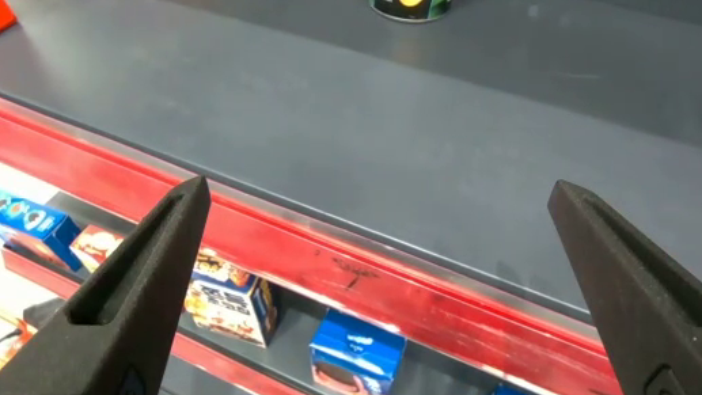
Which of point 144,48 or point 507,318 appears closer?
point 507,318

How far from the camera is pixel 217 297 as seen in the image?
18.72 inches

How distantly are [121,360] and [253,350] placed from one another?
1.689ft

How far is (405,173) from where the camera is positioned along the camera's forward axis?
23.7cm

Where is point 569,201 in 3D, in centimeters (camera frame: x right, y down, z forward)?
(5.6, 0.1, 11.3)

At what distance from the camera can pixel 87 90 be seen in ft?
0.907

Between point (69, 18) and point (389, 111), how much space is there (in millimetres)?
249

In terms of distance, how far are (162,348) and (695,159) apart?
0.280 m

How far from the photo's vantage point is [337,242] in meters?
0.212

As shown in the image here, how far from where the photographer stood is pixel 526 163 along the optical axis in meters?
0.241

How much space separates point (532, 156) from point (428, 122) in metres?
0.061

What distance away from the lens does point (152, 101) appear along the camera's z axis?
0.884ft

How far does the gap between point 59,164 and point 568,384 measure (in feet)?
1.005

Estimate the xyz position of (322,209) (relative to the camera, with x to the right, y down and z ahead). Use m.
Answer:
(-0.014, 0.006, 0.222)

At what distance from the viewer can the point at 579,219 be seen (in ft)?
0.353

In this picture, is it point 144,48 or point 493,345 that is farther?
point 144,48

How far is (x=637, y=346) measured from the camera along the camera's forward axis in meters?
0.085

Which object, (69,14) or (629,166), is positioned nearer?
(629,166)

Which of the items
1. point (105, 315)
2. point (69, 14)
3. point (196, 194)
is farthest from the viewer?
point (69, 14)

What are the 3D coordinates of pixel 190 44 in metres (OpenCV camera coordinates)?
(-0.110, -0.105, 0.305)

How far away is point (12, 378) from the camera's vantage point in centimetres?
6.5

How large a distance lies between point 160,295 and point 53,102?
24.2 centimetres

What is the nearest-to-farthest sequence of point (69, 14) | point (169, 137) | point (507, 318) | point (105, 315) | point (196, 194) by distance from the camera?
point (105, 315) → point (196, 194) → point (507, 318) → point (169, 137) → point (69, 14)
